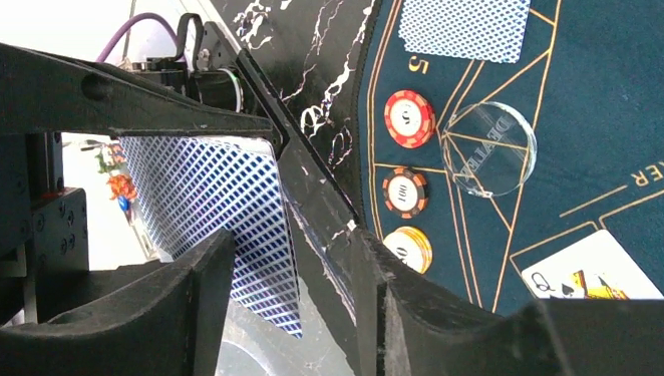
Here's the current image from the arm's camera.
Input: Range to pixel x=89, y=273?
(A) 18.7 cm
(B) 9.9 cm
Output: (A) 18.7 cm
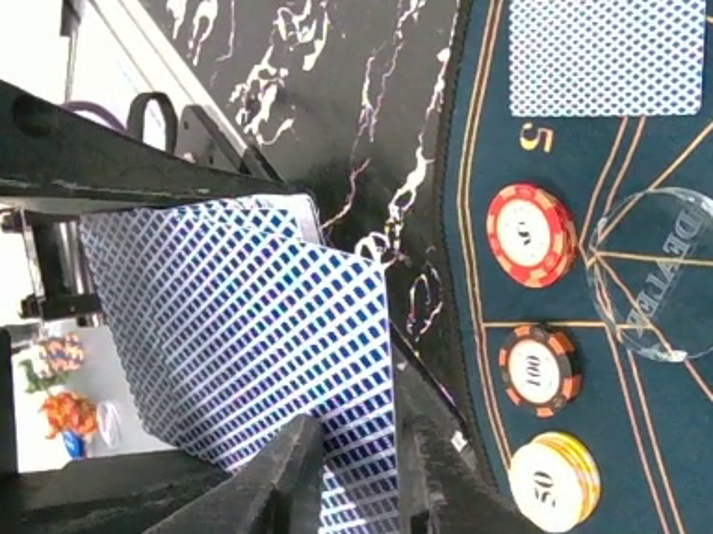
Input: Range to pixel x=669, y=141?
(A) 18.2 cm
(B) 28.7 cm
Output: (B) 28.7 cm
